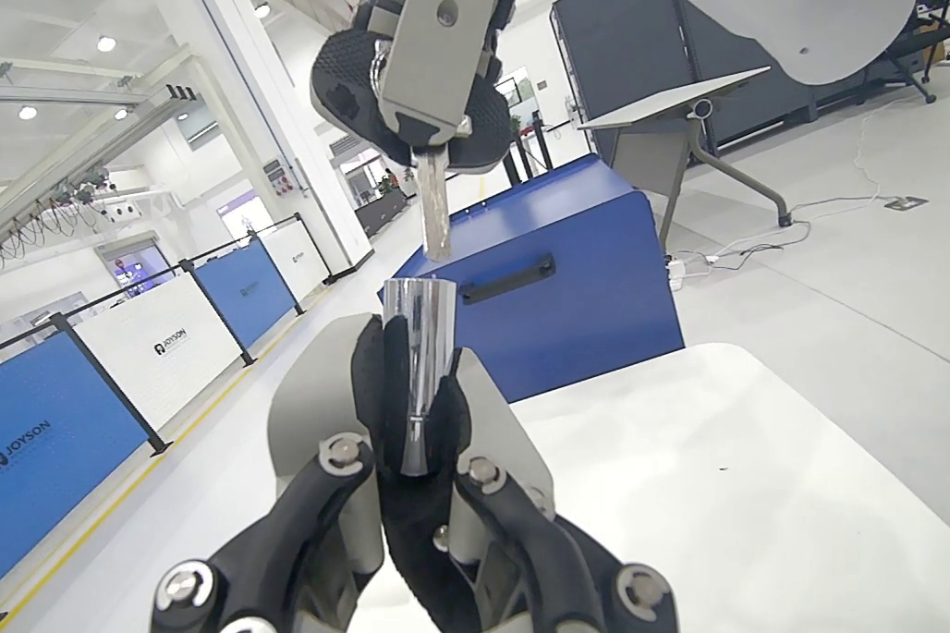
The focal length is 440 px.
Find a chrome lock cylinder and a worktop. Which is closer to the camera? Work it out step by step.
Chrome lock cylinder: at (416, 346), depth ≈ 11.7 cm
Worktop: at (729, 511), depth ≈ 35.9 cm
Depths: 11.7 < 35.9
Answer: chrome lock cylinder
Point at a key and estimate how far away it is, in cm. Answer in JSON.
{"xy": [431, 209], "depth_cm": 12.1}
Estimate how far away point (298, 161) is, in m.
5.46
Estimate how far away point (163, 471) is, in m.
2.91
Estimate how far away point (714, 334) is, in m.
1.61
